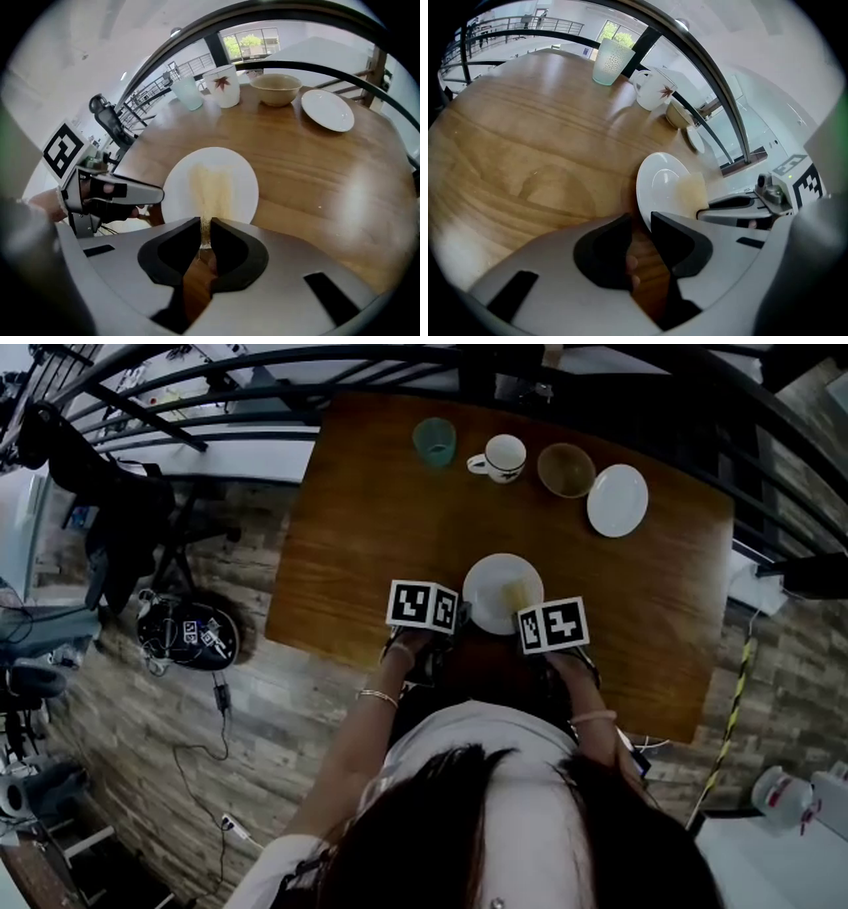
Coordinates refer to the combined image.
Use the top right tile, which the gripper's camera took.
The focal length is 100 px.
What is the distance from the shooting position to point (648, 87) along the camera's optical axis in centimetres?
19.2

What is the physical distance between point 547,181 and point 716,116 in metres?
4.142

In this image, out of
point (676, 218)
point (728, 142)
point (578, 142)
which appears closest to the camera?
point (676, 218)

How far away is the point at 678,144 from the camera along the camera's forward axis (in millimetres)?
266

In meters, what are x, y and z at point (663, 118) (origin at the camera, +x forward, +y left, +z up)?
(0.285, -0.073, 0.153)

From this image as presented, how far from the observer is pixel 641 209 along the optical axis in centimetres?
11.0

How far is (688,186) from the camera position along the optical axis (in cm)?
14.1

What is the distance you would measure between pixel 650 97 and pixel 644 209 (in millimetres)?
240

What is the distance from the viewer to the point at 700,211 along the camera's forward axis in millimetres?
131

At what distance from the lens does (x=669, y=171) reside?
17.9 cm

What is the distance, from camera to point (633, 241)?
3.88 inches

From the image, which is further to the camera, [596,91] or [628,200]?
[596,91]

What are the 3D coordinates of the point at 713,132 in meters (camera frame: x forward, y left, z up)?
(0.592, -0.526, 0.255)

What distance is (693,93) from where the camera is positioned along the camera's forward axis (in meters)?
1.522

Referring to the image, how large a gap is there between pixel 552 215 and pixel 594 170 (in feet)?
0.210

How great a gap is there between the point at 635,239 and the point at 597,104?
0.217 metres

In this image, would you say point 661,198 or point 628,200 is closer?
point 628,200
